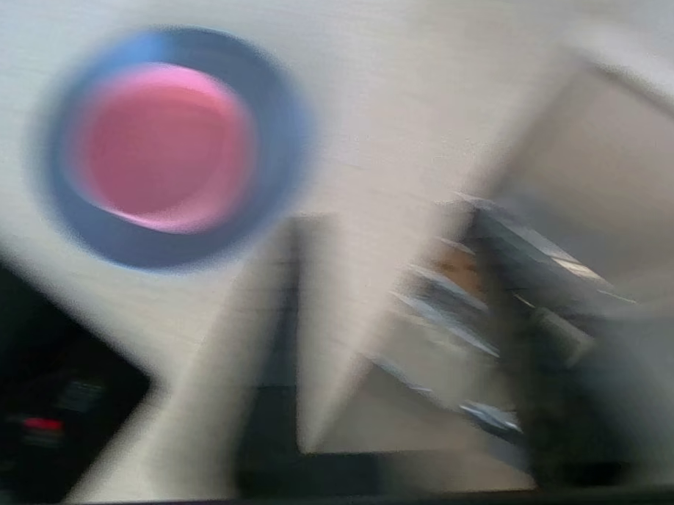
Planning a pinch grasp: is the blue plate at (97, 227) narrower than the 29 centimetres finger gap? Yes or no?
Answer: Yes
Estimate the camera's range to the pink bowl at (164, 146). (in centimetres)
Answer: 37.5 centimetres
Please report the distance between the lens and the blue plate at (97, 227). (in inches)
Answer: 14.2 inches
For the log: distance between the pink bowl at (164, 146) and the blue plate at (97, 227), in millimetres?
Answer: 79 millimetres
